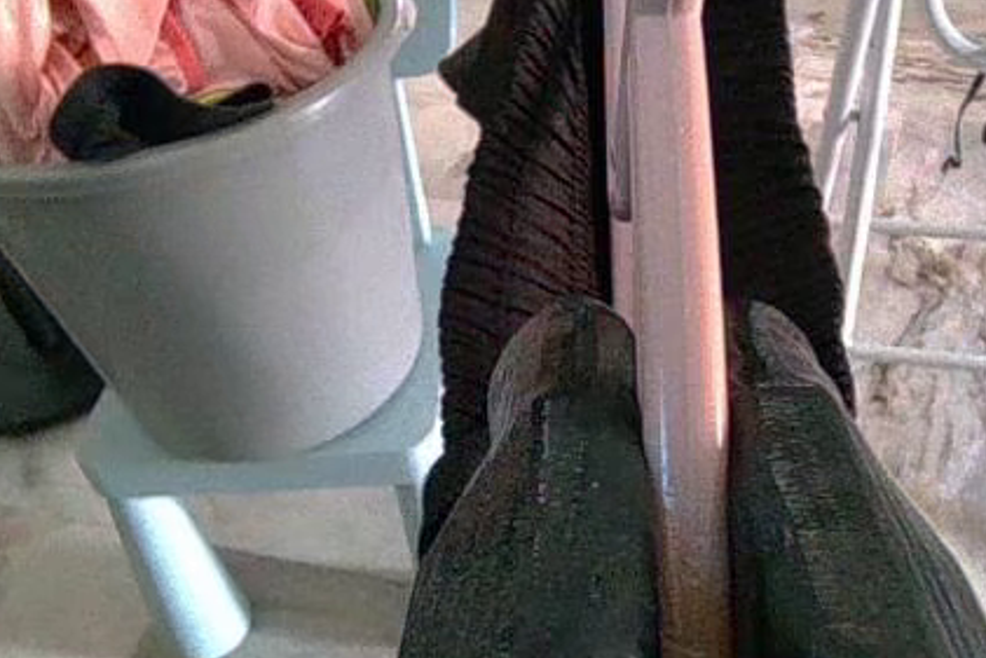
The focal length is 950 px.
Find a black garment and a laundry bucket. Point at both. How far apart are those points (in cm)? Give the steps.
Black garment: pixel (115, 113), depth ~ 51.1 cm
Laundry bucket: pixel (230, 268), depth ~ 58.2 cm
Gap in the image plane ~ 9.0 cm
Depth gap = 58.2 - 51.1 = 7.1 cm
Total distance = sqrt(gap in the image plane**2 + depth gap**2) = sqrt(9.0**2 + 7.1**2) = 11.5 cm
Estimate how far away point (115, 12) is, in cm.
54.6
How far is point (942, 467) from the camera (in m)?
1.009
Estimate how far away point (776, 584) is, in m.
0.060
